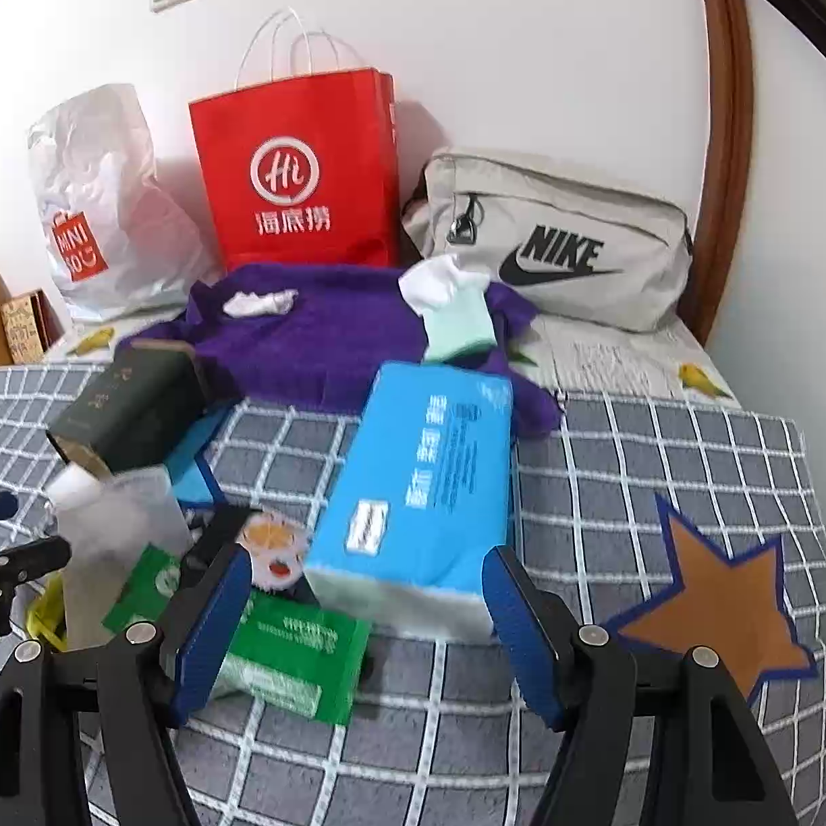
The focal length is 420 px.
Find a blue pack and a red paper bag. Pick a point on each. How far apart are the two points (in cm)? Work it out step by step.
Blue pack: at (412, 519), depth ≈ 18.3 cm
Red paper bag: at (299, 171), depth ≈ 39.8 cm
Offset across the image ≈ 35.9 cm
Depth offset = 39.8 − 18.3 = 21.5 cm
Distance = √(offset across the image² + depth offset²) = √(35.9² + 21.5²) = 41.8 cm
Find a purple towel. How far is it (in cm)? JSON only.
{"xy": [360, 306], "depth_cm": 44.3}
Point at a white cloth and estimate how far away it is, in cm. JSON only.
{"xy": [240, 306], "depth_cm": 44.8}
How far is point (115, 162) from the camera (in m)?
0.338
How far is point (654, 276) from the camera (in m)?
0.367
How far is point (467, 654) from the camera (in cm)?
18.7
